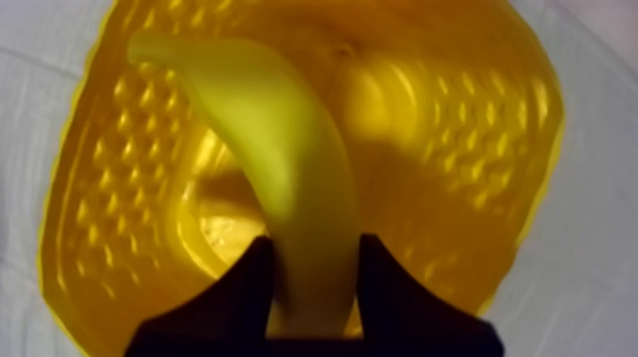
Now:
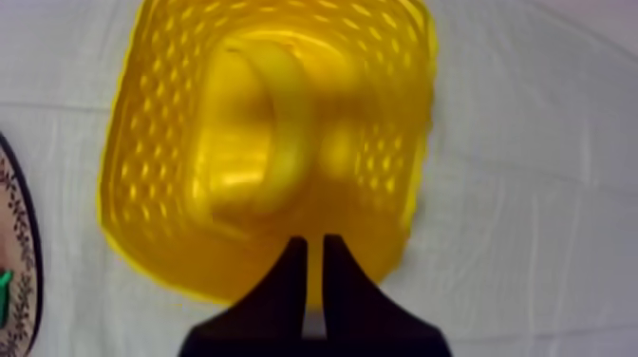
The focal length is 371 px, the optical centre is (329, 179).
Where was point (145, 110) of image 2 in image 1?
[117, 130]
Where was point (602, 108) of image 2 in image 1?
out of view
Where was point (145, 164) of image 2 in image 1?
[113, 198]
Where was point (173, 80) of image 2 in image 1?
[167, 80]
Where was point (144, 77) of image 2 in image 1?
[118, 86]
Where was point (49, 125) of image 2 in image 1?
[20, 82]
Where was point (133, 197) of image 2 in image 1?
[92, 242]
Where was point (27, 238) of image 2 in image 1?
out of view
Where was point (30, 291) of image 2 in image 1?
out of view
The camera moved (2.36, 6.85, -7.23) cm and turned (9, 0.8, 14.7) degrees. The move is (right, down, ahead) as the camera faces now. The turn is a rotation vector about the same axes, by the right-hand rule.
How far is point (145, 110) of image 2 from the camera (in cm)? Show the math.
In image 1: (117, 130)
Lens distortion: too large to triangulate
Depth ≈ 21.0 cm
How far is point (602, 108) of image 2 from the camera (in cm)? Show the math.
In image 1: out of view, so can't triangulate
Depth ≈ 33.9 cm
